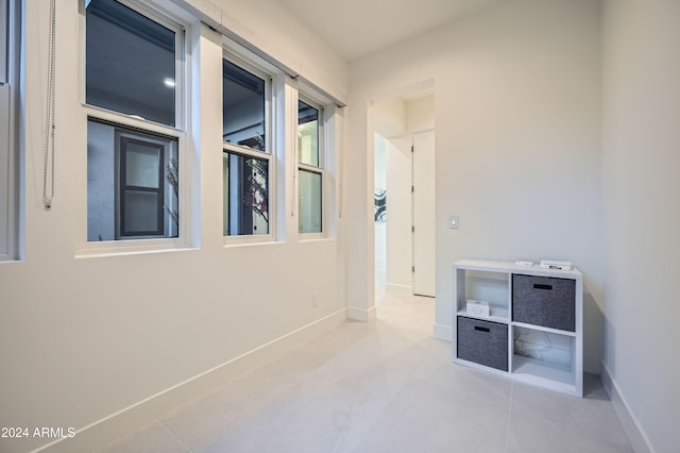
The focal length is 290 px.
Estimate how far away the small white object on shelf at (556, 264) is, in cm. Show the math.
Edge pixels: (539, 263), (572, 266)
Real size: about 23.2 cm
Size in the image = sqrt((572 - 539)^2 + (266 - 263)^2) = 33 px
Depth = focal length * real size / size in the image = 290 * 23.2 / 33 = 203.9 cm
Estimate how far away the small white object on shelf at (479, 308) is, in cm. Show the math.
Edge pixels: (465, 306), (490, 309)
Real size: about 19.0 cm
Size in the image = sqrt((490 - 465)^2 + (309 - 306)^2) = 25 px
Depth = focal length * real size / size in the image = 290 * 19.0 / 25 = 220.4 cm
